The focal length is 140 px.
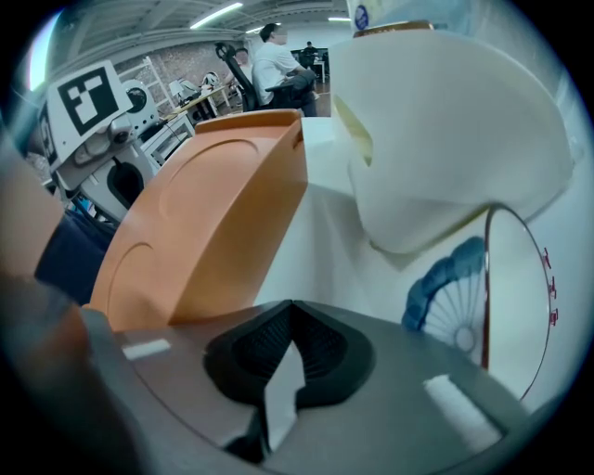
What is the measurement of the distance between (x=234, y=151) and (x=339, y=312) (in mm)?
155

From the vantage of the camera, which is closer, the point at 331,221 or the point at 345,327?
the point at 345,327

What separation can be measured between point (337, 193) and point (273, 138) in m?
0.09

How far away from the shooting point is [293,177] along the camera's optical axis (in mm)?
129

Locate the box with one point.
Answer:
(204, 233)

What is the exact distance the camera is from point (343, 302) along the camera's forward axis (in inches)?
4.22

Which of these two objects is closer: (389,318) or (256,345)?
(256,345)

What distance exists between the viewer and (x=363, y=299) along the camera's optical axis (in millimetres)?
105

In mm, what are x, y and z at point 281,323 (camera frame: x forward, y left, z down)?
(85, 10, 61)

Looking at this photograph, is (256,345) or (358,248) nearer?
(256,345)

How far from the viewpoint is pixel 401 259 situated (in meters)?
0.11

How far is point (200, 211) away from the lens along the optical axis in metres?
0.08

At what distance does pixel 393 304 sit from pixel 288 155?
0.16 metres

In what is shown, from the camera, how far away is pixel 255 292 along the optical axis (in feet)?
0.40

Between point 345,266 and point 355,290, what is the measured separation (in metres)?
0.02

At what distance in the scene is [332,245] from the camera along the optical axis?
129mm

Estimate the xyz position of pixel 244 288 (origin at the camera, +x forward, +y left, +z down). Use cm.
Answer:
(11.7, 4.7, 4.9)

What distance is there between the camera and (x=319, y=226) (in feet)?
0.45

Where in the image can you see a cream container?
(446, 139)
